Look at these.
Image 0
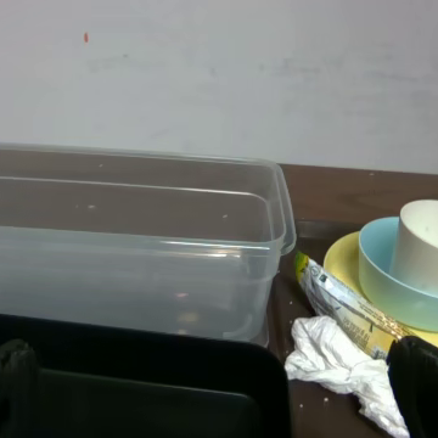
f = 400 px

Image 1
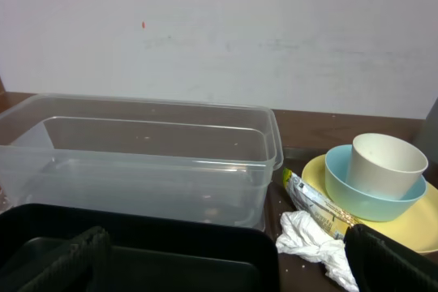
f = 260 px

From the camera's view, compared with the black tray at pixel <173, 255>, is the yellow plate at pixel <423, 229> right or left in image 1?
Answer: Right.
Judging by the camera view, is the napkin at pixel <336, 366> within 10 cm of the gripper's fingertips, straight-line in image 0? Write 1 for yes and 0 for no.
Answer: 0
